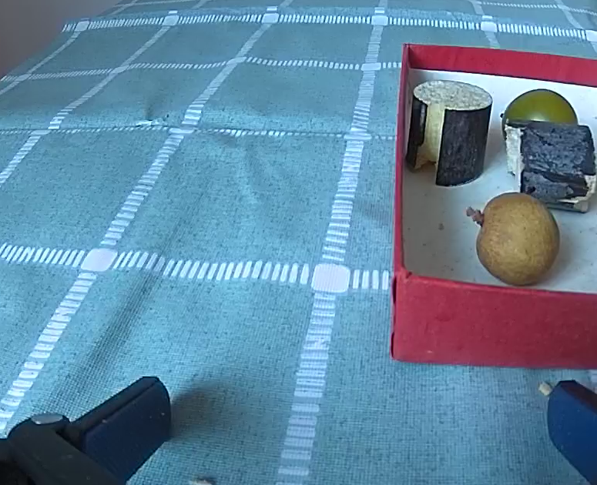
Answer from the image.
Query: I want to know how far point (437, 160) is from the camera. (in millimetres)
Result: 226
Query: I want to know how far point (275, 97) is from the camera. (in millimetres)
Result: 314
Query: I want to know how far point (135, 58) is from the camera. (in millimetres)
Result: 398
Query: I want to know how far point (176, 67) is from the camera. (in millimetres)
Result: 370
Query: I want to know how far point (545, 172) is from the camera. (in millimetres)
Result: 194
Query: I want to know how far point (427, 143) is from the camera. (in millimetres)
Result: 226
